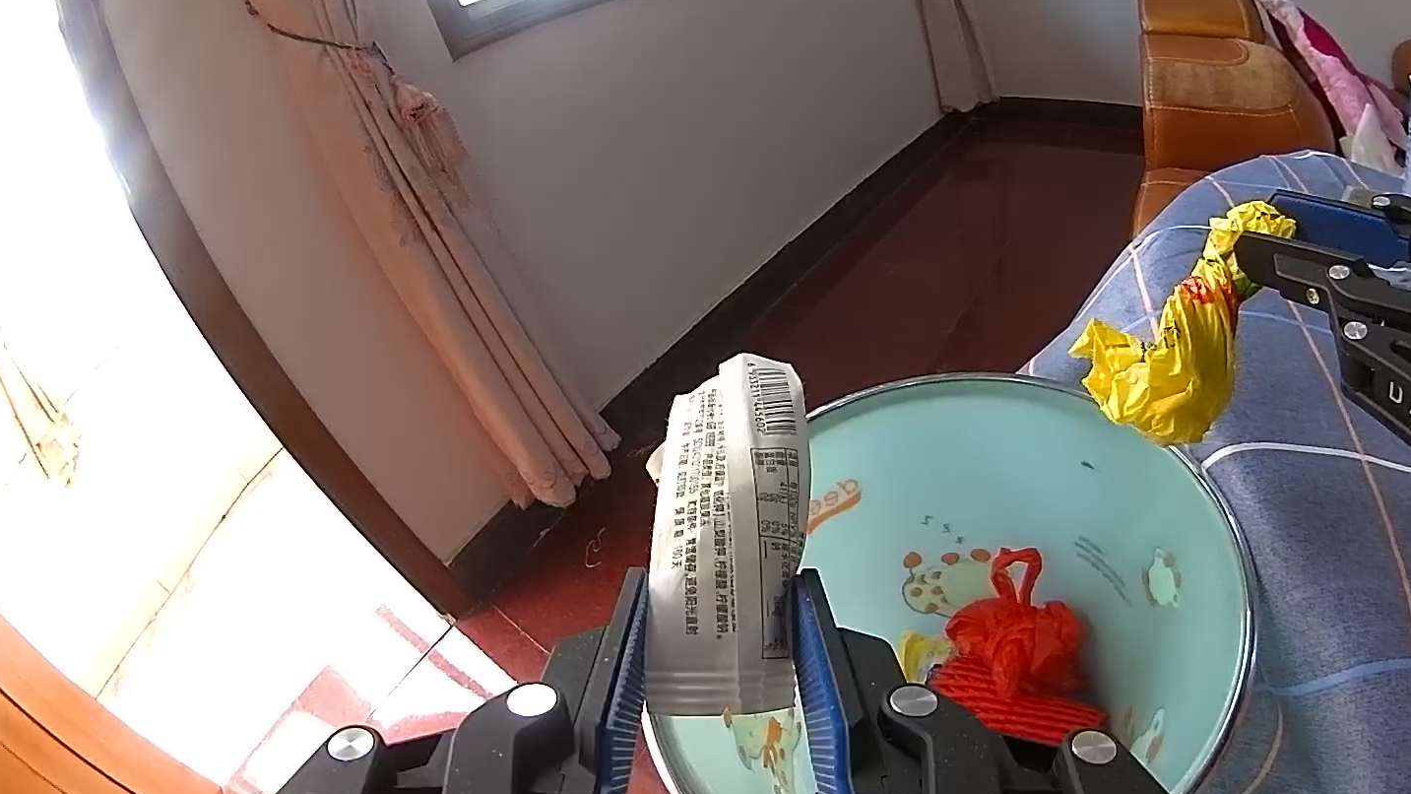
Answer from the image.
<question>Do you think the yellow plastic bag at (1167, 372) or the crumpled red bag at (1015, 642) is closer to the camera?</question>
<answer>The yellow plastic bag.</answer>
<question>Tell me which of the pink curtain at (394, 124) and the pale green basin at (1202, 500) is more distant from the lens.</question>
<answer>The pink curtain.</answer>
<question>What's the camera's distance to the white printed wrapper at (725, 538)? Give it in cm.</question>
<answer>Approx. 11.7 cm.</answer>
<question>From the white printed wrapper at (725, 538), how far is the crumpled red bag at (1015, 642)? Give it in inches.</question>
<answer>Approx. 9.6 in.</answer>
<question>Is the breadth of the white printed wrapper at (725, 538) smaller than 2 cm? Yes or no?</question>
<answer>No.</answer>
